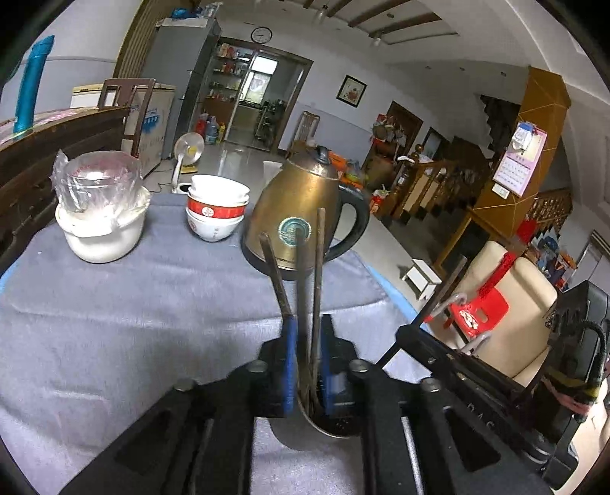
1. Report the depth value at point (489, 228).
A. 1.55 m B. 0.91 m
A
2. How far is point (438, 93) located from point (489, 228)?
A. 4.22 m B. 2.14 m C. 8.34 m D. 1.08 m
A
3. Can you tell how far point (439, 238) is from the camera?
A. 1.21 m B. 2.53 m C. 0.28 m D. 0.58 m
B
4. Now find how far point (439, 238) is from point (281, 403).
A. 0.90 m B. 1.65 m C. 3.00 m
C
